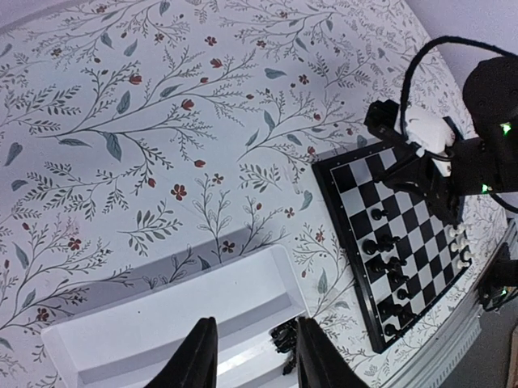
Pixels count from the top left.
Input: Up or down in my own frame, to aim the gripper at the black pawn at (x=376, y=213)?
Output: down
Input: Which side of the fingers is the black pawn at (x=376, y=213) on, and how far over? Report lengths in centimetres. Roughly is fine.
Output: 16 cm right
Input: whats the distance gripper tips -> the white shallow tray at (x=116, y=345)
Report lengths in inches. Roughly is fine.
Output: 9 in
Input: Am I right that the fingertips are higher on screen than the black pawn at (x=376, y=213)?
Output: no
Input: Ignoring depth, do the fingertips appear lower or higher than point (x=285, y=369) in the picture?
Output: higher
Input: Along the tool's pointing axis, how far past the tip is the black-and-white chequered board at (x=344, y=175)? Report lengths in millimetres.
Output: 252 mm
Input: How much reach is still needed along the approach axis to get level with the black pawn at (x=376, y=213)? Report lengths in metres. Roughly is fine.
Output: 0.23 m
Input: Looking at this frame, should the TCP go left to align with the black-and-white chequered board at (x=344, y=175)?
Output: no
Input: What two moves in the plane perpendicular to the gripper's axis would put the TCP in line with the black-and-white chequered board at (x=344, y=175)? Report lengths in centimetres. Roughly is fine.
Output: 11 cm right, 4 cm down
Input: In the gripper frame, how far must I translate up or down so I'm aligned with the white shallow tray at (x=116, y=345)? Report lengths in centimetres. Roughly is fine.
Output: 16 cm down
